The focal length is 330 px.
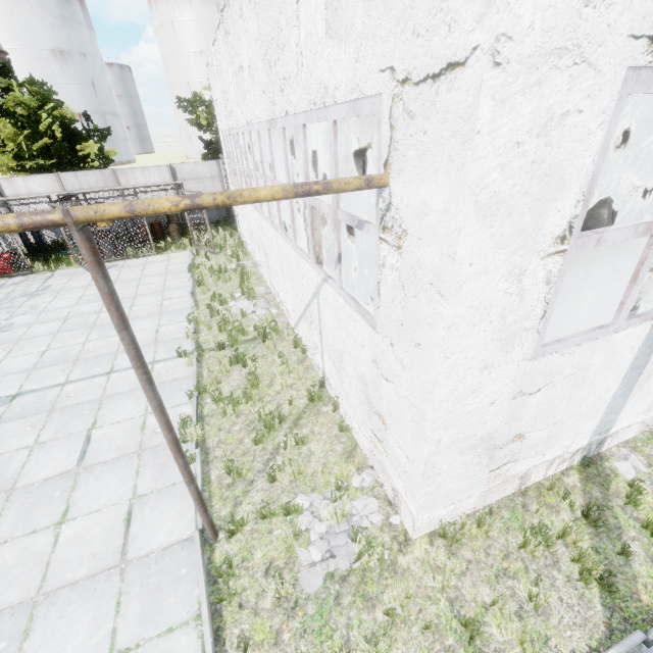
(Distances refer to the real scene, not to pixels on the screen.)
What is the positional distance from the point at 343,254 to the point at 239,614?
15.9ft

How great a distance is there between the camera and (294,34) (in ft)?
14.6

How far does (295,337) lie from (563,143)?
6886 mm

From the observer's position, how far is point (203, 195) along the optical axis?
8.59 ft

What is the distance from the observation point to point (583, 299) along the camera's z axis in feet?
32.7

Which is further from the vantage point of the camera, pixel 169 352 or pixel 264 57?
pixel 169 352

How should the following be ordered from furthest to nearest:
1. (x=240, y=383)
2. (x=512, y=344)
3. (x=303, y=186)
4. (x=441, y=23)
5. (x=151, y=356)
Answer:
(x=151, y=356), (x=240, y=383), (x=512, y=344), (x=303, y=186), (x=441, y=23)

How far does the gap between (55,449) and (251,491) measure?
13.3 feet

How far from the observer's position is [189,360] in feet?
26.9

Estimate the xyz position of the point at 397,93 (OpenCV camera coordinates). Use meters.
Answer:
(0.58, -1.91, 2.67)

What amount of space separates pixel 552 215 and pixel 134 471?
6.96 metres

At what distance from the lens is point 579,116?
2.26 metres

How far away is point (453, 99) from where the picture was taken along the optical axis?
2146 mm

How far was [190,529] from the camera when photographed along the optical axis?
4.78 metres

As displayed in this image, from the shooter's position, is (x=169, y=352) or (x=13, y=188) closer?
(x=169, y=352)

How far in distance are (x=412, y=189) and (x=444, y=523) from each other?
4193 mm

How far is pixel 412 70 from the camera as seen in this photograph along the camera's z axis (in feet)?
8.03

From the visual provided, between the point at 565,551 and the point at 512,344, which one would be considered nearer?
the point at 512,344

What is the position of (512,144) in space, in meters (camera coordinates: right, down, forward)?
(1.24, -1.21, 2.18)

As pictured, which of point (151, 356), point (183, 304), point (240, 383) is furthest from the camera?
point (183, 304)

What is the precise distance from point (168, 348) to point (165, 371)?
1116 mm

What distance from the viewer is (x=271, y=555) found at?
4473mm

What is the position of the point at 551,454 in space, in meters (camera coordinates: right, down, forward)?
(3.35, 1.91, 4.87)
